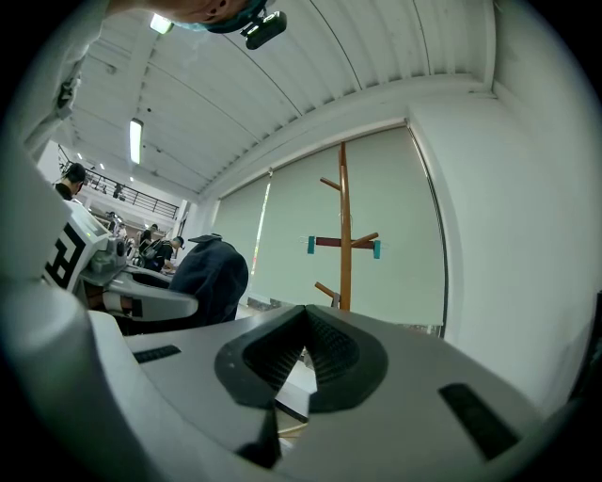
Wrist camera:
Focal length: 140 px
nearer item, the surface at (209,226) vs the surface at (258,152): surface at (258,152)
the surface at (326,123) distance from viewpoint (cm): 128
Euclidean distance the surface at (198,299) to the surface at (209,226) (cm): 343
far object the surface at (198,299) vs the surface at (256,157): surface at (256,157)
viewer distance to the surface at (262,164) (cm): 195
